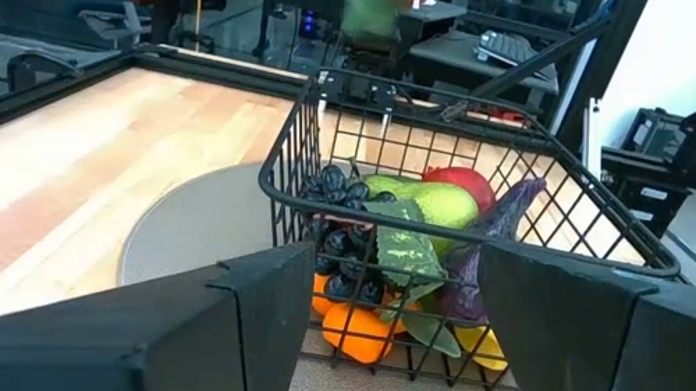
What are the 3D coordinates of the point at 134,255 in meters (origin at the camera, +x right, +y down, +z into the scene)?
(-0.172, 0.048, 0.367)

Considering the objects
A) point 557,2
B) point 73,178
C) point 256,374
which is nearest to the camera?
point 256,374

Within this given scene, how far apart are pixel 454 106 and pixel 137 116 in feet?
1.601

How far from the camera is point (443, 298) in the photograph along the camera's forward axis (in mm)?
280

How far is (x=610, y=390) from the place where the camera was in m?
0.067

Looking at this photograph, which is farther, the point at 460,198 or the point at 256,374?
the point at 460,198

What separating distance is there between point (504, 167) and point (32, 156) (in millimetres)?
601

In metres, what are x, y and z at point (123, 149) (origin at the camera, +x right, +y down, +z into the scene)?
(-0.255, -0.052, 0.515)

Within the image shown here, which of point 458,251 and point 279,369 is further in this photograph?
point 458,251

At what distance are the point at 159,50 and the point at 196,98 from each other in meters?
0.204

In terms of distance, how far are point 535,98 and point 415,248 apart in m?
0.839

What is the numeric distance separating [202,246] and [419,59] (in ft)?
2.600

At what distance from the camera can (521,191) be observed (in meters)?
0.316

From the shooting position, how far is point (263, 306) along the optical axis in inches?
2.81

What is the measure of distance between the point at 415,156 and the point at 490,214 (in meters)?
0.372

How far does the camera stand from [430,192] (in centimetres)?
32.9

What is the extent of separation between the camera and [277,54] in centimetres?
297.6

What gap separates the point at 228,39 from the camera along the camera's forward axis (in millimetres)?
3088

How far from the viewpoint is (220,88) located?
76.3cm

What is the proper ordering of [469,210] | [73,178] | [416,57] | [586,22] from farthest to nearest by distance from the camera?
1. [416,57]
2. [586,22]
3. [73,178]
4. [469,210]

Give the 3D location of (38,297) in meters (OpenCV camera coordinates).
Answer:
(-0.215, 0.070, 0.316)

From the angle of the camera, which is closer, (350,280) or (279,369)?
(279,369)

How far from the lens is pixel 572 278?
7.4cm
